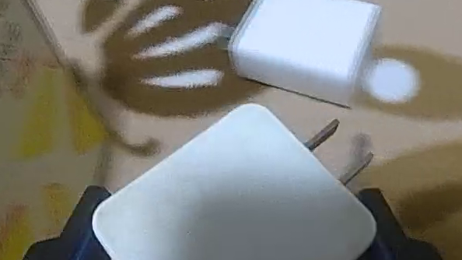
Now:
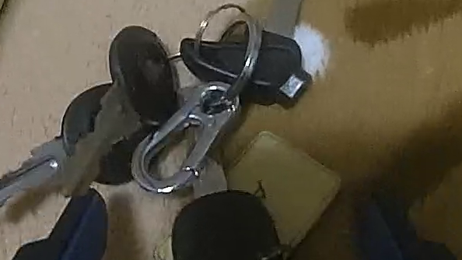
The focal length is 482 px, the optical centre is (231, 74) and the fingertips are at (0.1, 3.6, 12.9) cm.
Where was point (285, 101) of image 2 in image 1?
out of view
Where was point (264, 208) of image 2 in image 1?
out of view
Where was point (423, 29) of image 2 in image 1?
[454, 214]
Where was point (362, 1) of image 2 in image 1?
[407, 194]
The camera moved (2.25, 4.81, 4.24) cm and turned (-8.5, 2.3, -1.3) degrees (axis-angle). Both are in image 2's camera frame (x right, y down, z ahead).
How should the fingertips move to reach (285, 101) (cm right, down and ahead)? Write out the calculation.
In image 1: out of view, so can't triangulate
Estimated depth ≈ 14.1 cm
Right of the camera = (x - centre x) * depth / focal length = (285 - 231) * 14.1 / 482 = 1.6 cm
Down from the camera = (y - centre y) * depth / focal length = (101 - 74) * 14.1 / 482 = 0.8 cm
Offset = (right, down, depth) - fingertips = (1.6, 0.8, 14.1) - (0.1, 3.6, 12.9) = (1.5, -2.8, 1.2) cm
Between the fingers? no
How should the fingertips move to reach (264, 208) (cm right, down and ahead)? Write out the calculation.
In image 1: out of view, so can't triangulate
Estimated depth ≈ 11.8 cm
Right of the camera ≈ 0.9 cm
Down from the camera ≈ 3.4 cm
Offset = (right, down, depth) - fingertips = (0.9, 3.4, 11.8) - (0.1, 3.6, 12.9) = (0.8, -0.2, -1.1) cm
Between the fingers? yes
